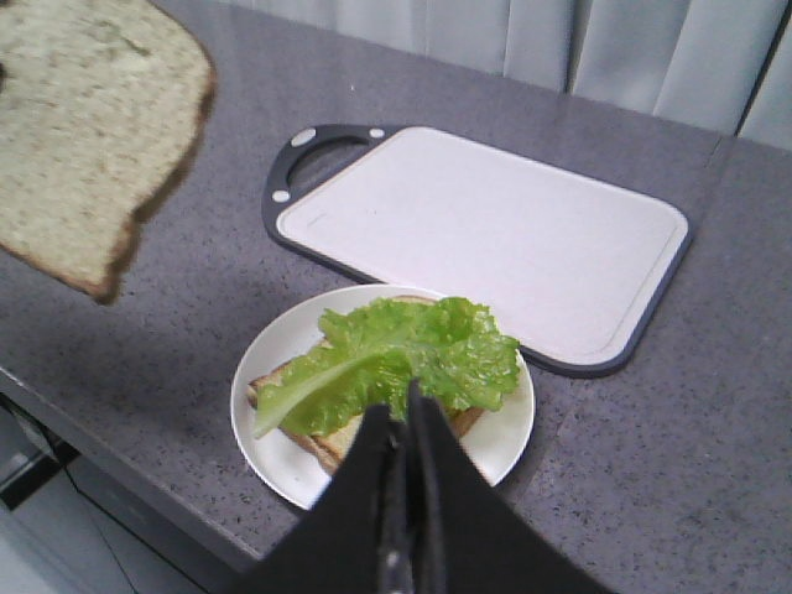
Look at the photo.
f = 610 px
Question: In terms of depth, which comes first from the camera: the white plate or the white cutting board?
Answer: white plate

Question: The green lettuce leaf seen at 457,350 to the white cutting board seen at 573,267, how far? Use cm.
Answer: 17

